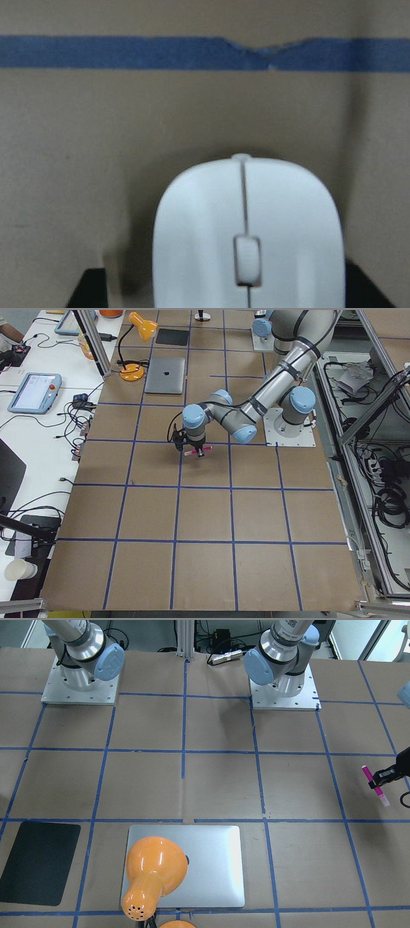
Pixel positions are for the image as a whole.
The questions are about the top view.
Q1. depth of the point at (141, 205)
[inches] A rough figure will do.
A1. around 5 inches

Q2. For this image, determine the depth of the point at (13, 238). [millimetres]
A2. around 145 millimetres

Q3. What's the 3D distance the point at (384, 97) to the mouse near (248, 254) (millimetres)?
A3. around 63 millimetres

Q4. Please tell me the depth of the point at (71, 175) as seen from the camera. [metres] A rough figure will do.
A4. around 0.14 metres

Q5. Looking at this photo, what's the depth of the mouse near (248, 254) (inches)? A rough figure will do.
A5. around 5 inches

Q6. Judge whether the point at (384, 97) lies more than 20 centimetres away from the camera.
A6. no

